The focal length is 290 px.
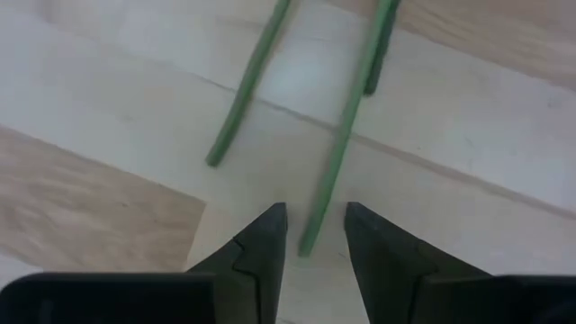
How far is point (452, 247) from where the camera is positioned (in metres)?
0.11

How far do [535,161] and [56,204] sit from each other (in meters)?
0.17

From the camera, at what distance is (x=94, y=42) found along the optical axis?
10.3 cm

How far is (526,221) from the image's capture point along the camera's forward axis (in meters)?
0.11

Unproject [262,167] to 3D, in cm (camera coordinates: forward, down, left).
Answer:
(10.4, 0.2, 0.9)

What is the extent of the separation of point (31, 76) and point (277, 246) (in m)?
0.11

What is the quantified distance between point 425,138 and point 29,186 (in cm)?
14.3

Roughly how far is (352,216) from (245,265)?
48 mm

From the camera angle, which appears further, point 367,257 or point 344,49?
point 344,49

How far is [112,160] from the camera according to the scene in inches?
4.06

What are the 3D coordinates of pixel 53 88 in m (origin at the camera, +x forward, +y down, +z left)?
(0.103, -0.027, 0.084)

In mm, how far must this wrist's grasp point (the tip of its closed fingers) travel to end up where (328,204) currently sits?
7

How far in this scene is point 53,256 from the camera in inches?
4.04

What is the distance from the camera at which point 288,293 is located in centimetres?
10.4

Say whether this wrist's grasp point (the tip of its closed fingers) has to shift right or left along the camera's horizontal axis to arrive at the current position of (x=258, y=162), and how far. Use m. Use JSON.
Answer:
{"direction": "left", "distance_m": 0.021}

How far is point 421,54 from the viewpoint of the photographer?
0.11 meters

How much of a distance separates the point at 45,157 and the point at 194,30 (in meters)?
0.07

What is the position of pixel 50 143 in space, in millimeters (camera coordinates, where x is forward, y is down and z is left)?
(103, -7, 85)

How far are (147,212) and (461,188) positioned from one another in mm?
114

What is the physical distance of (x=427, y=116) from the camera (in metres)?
0.11

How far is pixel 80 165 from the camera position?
0.337 feet

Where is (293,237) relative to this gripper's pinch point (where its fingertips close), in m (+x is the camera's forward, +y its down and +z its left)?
(-0.005, 0.008, 0.009)

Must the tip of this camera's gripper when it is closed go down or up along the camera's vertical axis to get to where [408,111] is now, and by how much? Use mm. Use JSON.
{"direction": "up", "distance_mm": 37}
